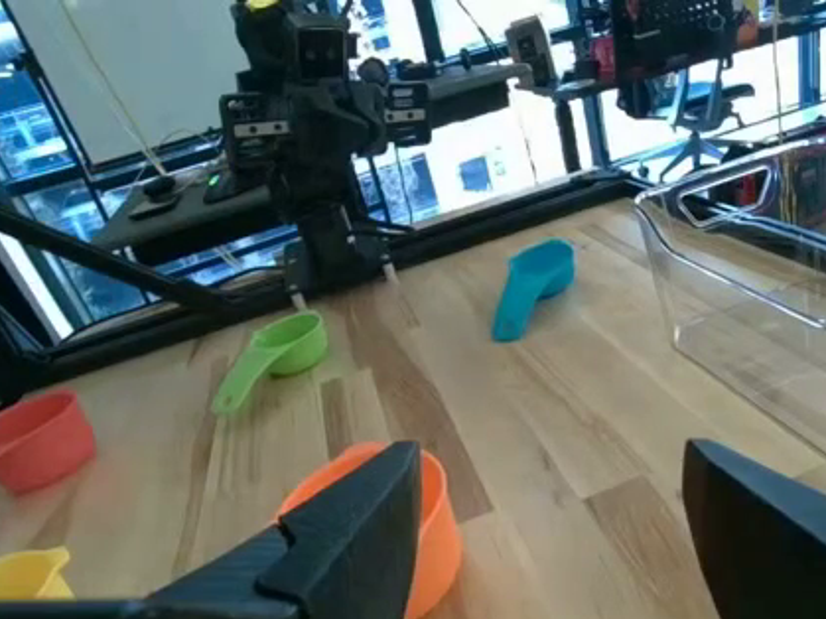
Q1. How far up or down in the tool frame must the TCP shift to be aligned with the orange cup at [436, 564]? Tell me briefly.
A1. Move the gripper 14 centimetres down.

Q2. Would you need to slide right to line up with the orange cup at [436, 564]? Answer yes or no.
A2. No.

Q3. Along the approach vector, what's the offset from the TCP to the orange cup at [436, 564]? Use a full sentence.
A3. The fingertips would draw even with the orange cup at [436, 564] after a forward move of 15 centimetres.

